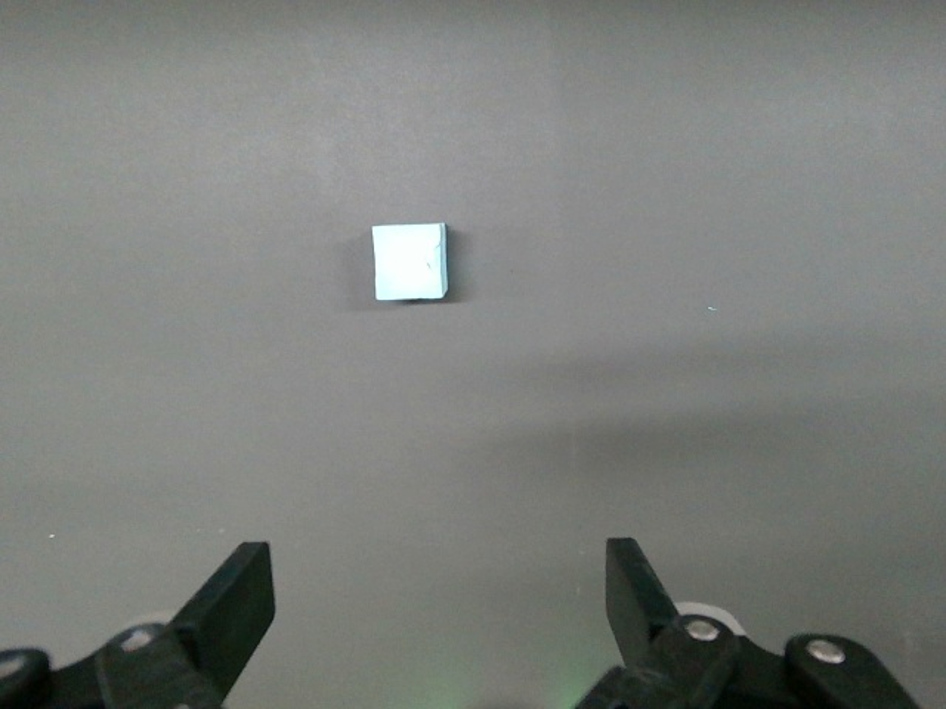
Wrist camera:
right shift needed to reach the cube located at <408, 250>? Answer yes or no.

no

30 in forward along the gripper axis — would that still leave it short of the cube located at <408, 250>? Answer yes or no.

no

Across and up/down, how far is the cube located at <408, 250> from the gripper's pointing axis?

left: 2.0 in / up: 5.1 in

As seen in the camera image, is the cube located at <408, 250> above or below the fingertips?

above

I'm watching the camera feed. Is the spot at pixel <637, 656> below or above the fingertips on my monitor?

below

